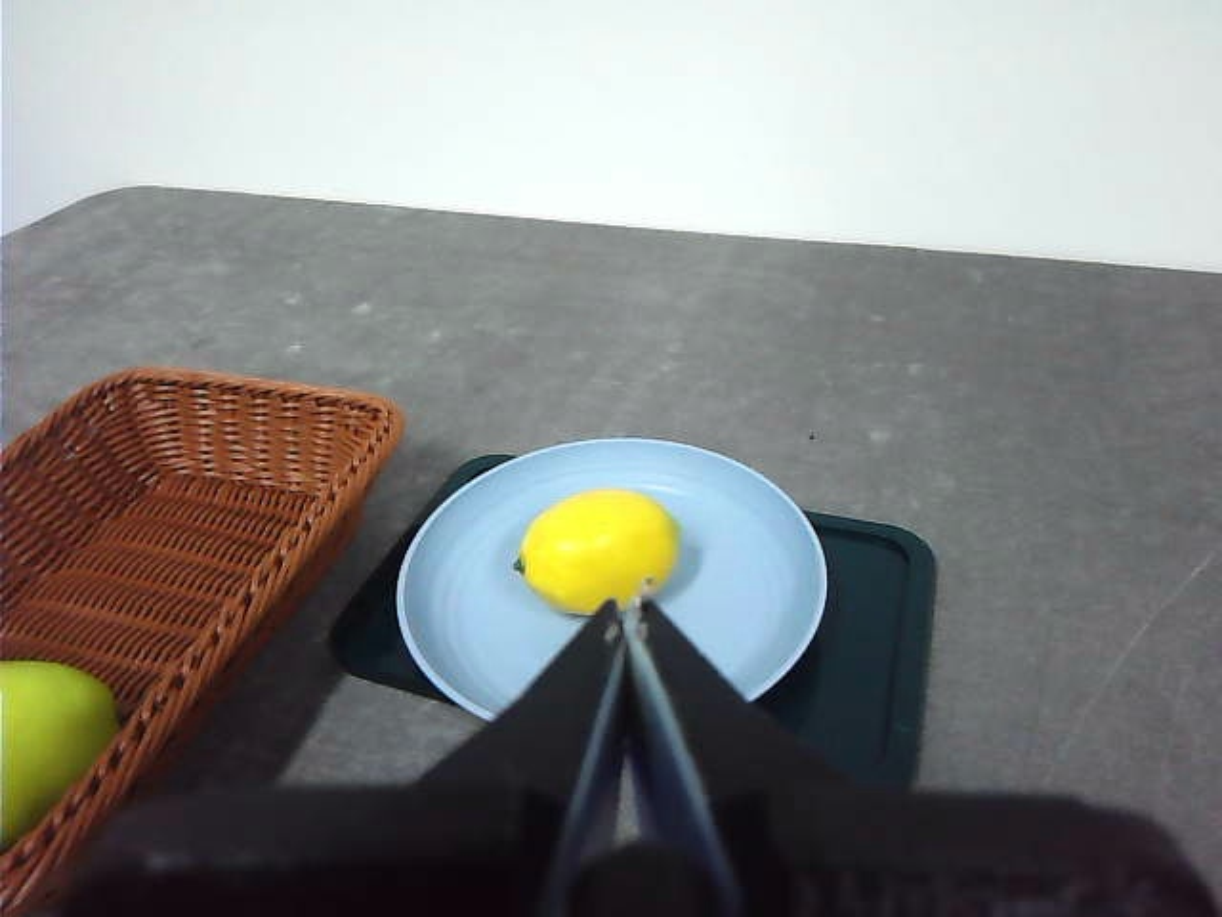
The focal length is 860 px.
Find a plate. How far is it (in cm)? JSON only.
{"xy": [736, 575], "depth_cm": 42.0}
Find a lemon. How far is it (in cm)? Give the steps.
Pixel: (596, 547)
Edges: (520, 552), (678, 552)
Size in pixels = 678 - 520 = 158 px
Actual size: about 7.3 cm
Distance = focal length * actual size / size in pixels = 860 * 7.3 / 158 = 39.7 cm
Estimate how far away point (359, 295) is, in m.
0.706
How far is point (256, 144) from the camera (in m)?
0.859
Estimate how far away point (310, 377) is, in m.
0.607
